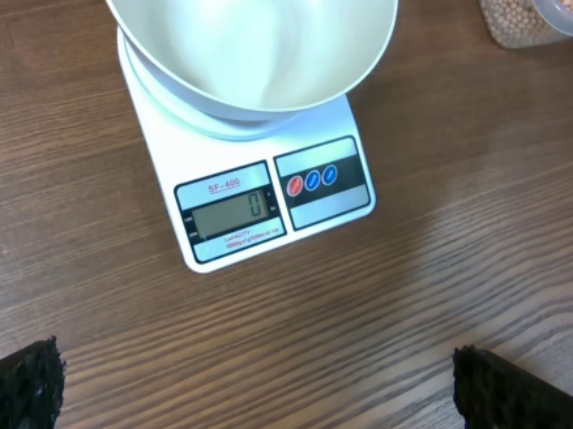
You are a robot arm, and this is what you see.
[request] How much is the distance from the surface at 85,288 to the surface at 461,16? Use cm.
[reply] 39.5 centimetres.
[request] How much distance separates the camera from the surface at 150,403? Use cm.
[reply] 27.5 centimetres.
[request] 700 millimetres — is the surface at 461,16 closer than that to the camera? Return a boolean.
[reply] True
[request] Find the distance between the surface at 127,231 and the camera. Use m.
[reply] 0.282 metres.
